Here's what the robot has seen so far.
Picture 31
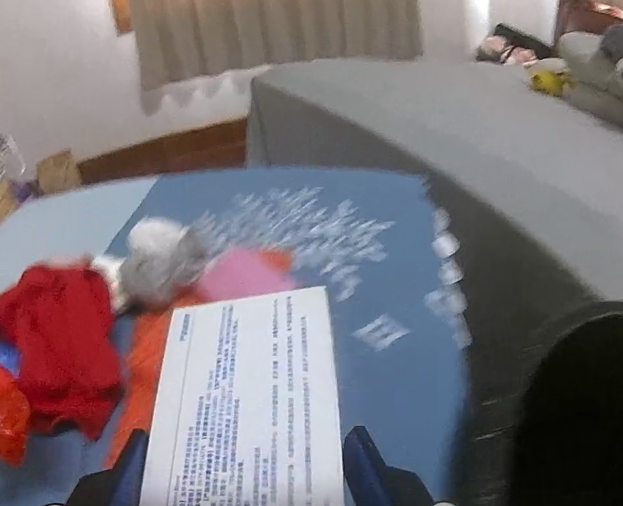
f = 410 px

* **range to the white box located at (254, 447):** 94 millimetres
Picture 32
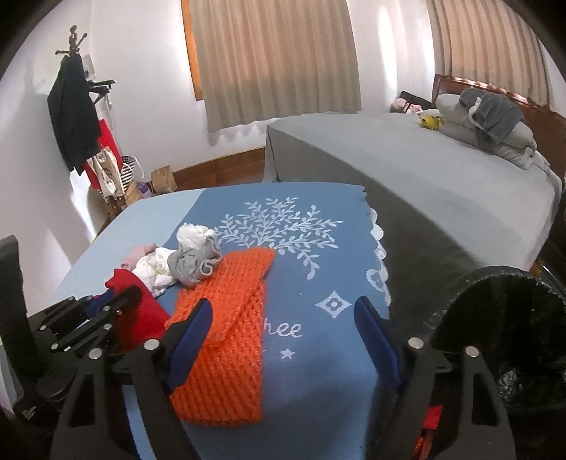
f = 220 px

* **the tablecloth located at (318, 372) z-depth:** 153 millimetres
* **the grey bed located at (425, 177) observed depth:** 499 millimetres
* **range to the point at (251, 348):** 162 millimetres
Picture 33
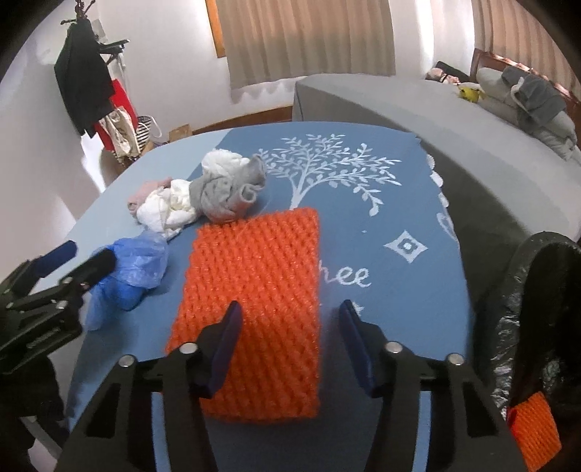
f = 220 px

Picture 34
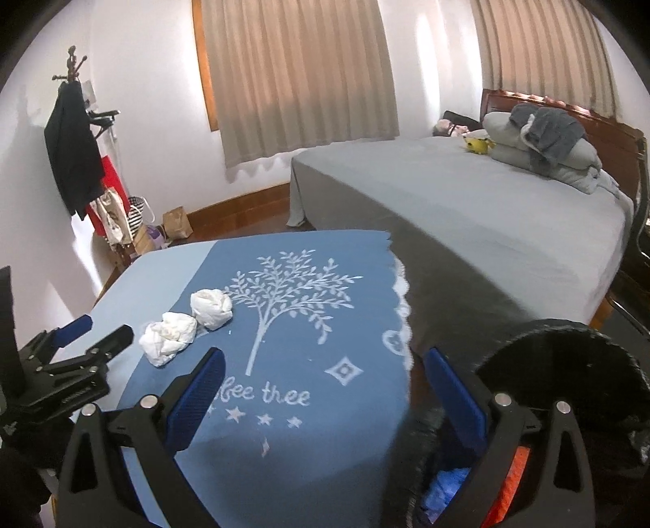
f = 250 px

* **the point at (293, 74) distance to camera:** 1551 millimetres
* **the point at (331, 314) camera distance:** 282 millimetres
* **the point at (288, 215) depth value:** 1953 millimetres
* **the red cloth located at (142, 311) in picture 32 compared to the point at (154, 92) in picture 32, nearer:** The red cloth located at (142, 311) in picture 32
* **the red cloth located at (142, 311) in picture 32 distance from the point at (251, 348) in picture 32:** 112 millimetres
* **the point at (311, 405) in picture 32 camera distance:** 131 millimetres
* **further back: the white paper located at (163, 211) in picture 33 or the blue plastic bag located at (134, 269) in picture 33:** The white paper
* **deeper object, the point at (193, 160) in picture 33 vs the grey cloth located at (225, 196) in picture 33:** The point at (193, 160) in picture 33
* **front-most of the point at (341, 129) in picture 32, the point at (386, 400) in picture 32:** The point at (386, 400) in picture 32
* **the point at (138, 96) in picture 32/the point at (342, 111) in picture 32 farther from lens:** The point at (342, 111) in picture 32
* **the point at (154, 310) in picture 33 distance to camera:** 146 millimetres
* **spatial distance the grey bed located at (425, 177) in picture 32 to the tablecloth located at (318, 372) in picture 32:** 581 millimetres
